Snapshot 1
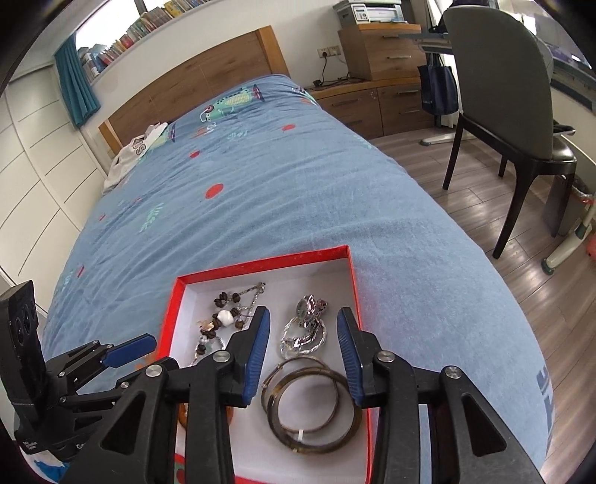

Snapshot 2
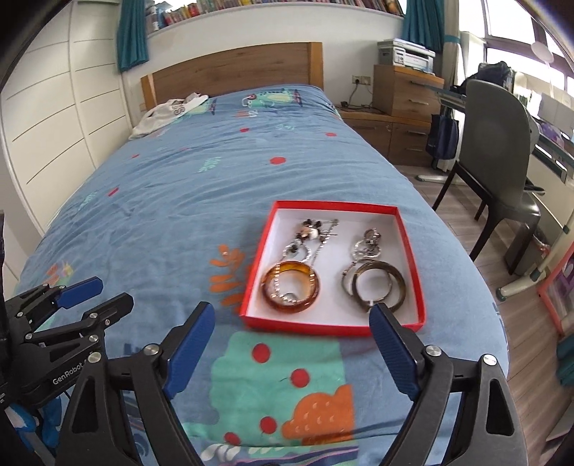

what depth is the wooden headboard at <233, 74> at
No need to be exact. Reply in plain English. The estimated depth of the wooden headboard at <233, 74> from the camera is 1337 mm.
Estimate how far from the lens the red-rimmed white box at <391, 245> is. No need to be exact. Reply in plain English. From where the picture was taken, the red-rimmed white box at <391, 245> is about 318 mm away.
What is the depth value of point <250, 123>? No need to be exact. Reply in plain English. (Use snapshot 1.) Point <250, 123> sits 739 mm from the camera.
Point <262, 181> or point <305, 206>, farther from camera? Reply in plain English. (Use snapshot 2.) Looking at point <262, 181> and point <305, 206>, the one further back is point <262, 181>.
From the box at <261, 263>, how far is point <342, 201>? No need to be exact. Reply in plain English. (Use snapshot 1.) As the crow flies, the box at <261, 263> to point <342, 201> is 145 mm.
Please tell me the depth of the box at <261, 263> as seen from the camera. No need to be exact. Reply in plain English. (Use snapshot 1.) The camera is separated from the box at <261, 263> by 221 mm.
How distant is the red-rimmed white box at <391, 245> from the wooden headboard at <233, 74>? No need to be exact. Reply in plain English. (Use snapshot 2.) The 3D distance between the wooden headboard at <233, 74> and the red-rimmed white box at <391, 245> comes to 1815 mm.
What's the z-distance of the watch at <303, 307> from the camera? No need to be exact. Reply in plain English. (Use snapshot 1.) From where the picture was taken, the watch at <303, 307> is about 203 mm away.
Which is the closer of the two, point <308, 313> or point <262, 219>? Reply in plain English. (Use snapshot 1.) Between point <308, 313> and point <262, 219>, the one more in the foreground is point <308, 313>.
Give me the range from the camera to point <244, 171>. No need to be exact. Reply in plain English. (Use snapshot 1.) In camera coordinates, point <244, 171> has a depth of 458 mm.
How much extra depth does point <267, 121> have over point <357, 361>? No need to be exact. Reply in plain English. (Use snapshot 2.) Subtracting the depth of point <357, 361> from that of point <267, 121> gives 703 mm.
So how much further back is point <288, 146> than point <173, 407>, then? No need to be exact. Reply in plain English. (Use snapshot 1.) The additional distance from the camera to point <288, 146>, beyond point <173, 407>, is 422 mm.
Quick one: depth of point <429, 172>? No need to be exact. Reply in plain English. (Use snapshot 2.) Judging by eye, point <429, 172> is 1561 mm from the camera.
